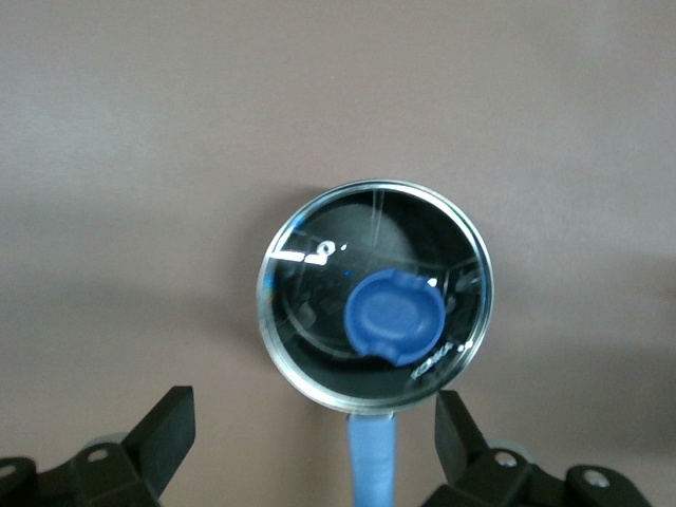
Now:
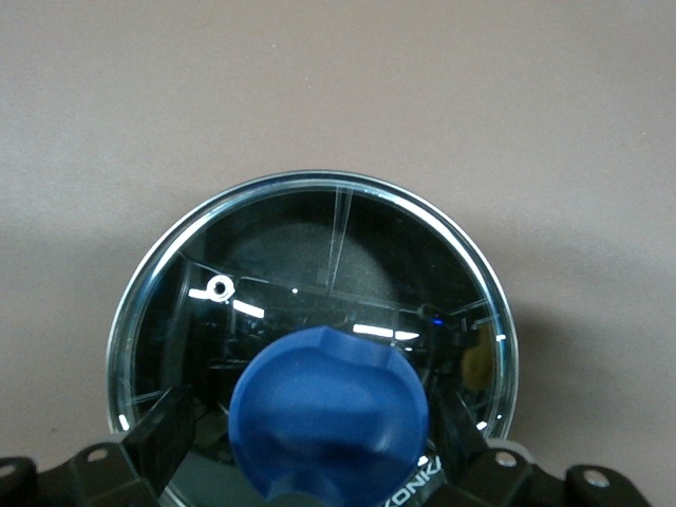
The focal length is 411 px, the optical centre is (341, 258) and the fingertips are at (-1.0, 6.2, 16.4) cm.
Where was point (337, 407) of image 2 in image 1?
[397, 310]
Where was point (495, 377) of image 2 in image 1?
[479, 303]
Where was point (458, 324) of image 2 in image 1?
[457, 274]
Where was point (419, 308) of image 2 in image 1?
[434, 263]
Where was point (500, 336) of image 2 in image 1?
[483, 278]
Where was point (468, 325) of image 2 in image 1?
[463, 275]
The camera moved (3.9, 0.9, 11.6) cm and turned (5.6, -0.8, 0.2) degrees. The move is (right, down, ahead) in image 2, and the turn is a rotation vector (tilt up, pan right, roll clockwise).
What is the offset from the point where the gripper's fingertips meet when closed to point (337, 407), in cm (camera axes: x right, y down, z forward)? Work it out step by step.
Same point in image 1: (397, 310)
Lens distortion: small
Without the rotation = (397, 310) rotated by (-5.6, 0.8, -0.2) degrees = (404, 351)
Parallax in x = 404 − 337 = 67 px
Pixels from centre = 404 − 341 = 63 px
Depth = (focal length × move right − pixels from centre × move ahead) / parallax = (411 × 3.9 − 63 × 11.6) / 67 = (1602.9 − 730.8) / 67 = 872.1 / 67 = 13.0 cm
Right of the camera = (x − centre x) × depth / focal length = (337 − 341) × 13.0 / 411 = -0.1 cm
Down from the camera = (y − centre y) × depth / focal length = (407 − 258) × 13.0 / 411 = 4.7 cm
Offset = (right, down, depth) − fingertips = (-0.1, 4.7, 13.0) − (-1.0, 6.2, 16.4) = (0.9, -1.5, -3.4) cm
Is that point where the fingertips would close? maybe
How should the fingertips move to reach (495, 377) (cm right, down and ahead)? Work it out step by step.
Same point in image 1: (479, 303)
Lens distortion: small
Without the rotation = (479, 303) rotated by (-5.6, 0.8, -0.2) degrees = (488, 344)
Parallax in y = 344 − 377 = -33 px
Pixels from centre = 344 − 258 = 86 px
Depth = (focal length × move down − pixels from centre × move ahead) / parallax = (411 × 0.9 − 86 × 11.6) / (-33) = (369.9 − 997.6) / (-33) = -627.7 / (-33) = 19.0 cm
Right of the camera = (x − centre x) × depth / focal length = (495 − 341) × 19.0 / 411 = 7.1 cm
Down from the camera = (y − centre y) × depth / focal length = (377 − 258) × 19.0 / 411 = 5.5 cm
Offset = (right, down, depth) − fingertips = (7.1, 5.5, 19.0) − (-1.0, 6.2, 16.4) = (8.1, -0.7, 2.6) cm
Is that point where the fingertips would close? no
